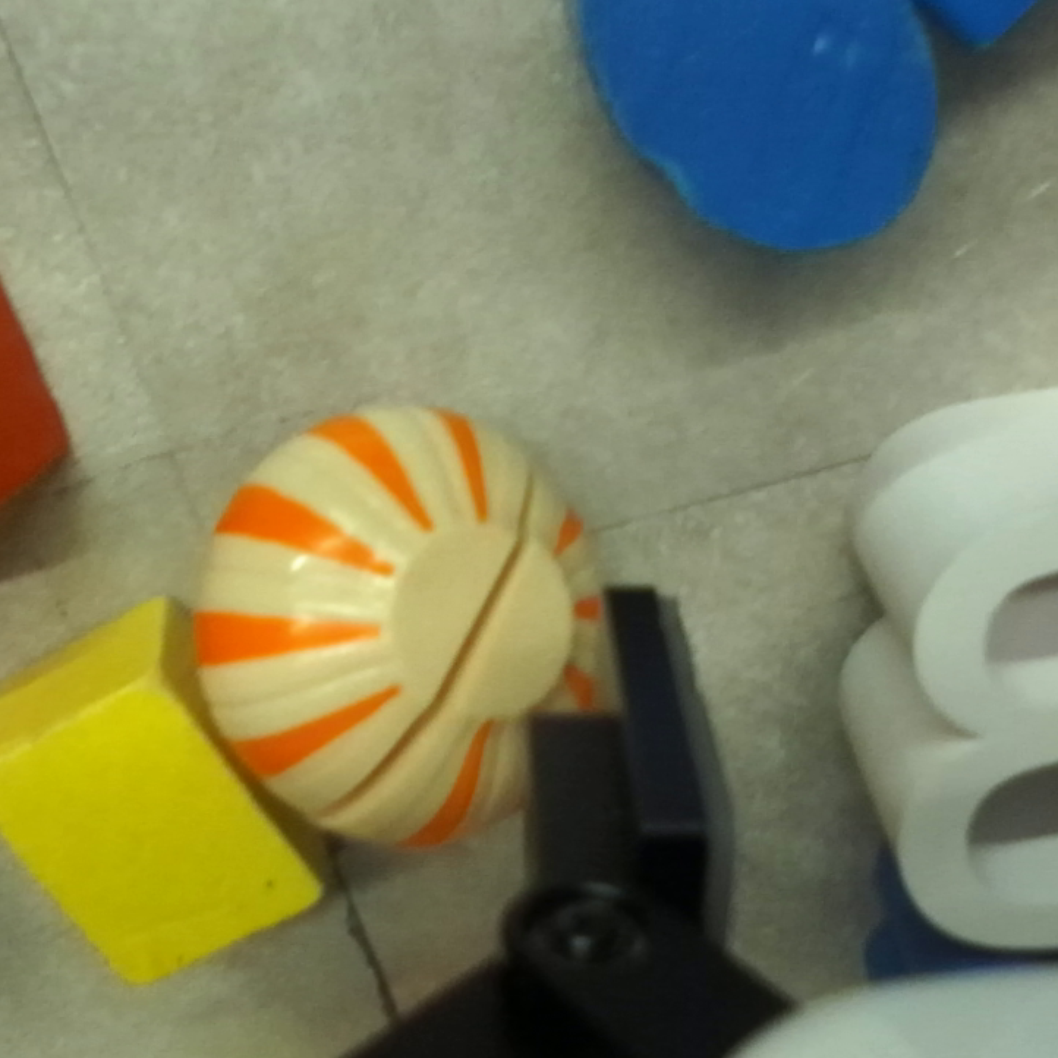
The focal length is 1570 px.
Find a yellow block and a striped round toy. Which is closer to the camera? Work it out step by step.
Yellow block: pixel (109, 790), depth ≈ 20.6 cm
Striped round toy: pixel (402, 597), depth ≈ 18.3 cm
Depths: 18.3 < 20.6
Answer: striped round toy
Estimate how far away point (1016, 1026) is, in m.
0.08
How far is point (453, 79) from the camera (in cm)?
20.1
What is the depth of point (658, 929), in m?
0.11
